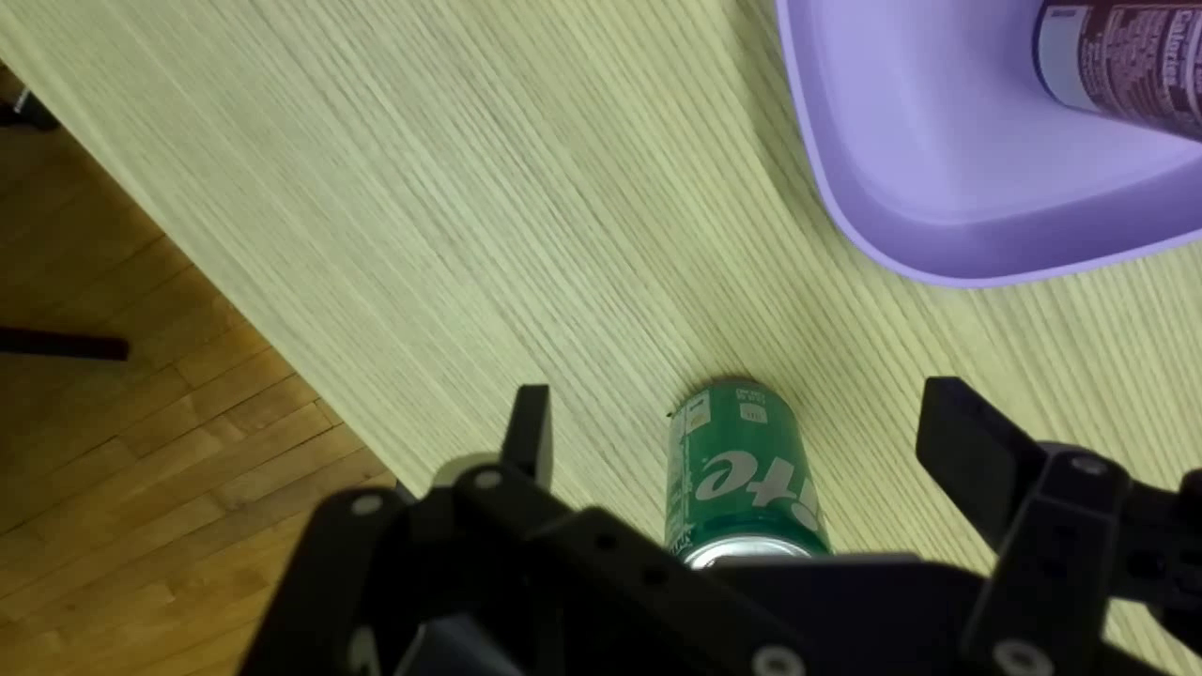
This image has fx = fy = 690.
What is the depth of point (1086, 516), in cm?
9.2
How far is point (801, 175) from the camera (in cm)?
26.6
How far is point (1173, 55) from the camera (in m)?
0.17
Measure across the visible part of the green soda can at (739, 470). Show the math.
True size ≈ 5.1 cm
Edges: (668, 478), (806, 463)
Apparent size = √((806 − 668)² + (478 − 463)²) = 139 px
